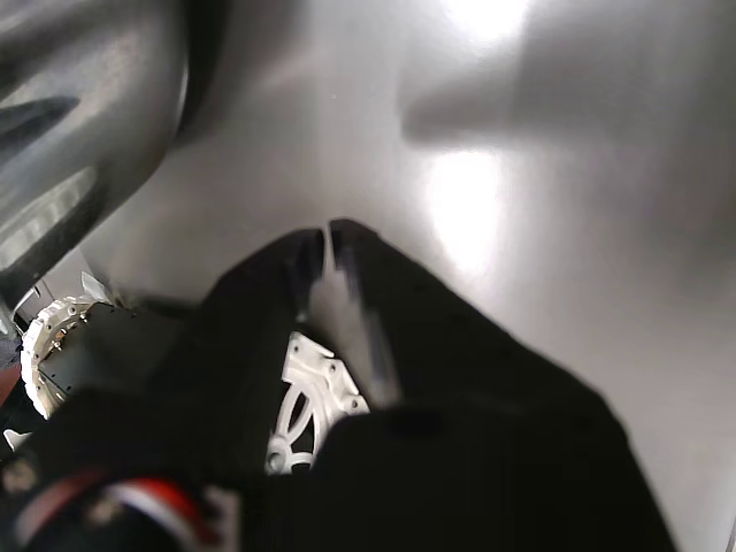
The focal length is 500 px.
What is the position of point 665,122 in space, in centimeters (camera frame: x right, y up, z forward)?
(6.8, 3.5, 8.6)

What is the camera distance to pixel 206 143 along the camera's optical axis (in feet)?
0.58

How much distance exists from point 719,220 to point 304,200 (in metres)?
0.13

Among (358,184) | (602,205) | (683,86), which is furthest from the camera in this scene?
(358,184)

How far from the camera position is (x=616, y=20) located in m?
0.08

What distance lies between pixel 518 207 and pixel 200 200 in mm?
136

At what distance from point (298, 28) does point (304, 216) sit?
72 mm

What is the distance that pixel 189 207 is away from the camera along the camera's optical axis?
0.21 metres

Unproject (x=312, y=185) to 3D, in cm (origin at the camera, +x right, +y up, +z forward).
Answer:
(-1.5, 3.1, 16.3)

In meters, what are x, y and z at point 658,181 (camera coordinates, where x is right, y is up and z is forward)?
(0.071, 0.023, 0.096)

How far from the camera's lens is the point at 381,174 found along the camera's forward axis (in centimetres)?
14.4

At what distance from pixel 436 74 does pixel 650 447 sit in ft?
0.51

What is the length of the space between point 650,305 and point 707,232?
1.22 inches

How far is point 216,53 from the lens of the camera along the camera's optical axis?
14.2 centimetres

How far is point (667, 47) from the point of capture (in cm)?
7.5

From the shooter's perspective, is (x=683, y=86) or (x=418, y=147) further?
(x=418, y=147)

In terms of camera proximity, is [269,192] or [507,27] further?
[269,192]

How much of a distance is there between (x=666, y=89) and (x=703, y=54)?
0.01 meters

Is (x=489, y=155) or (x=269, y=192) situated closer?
(x=489, y=155)

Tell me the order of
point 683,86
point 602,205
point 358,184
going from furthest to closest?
point 358,184 → point 602,205 → point 683,86

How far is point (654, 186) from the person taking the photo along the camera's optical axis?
0.10 m

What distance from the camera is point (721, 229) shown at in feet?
0.30

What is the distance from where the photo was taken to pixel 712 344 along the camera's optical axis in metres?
0.11
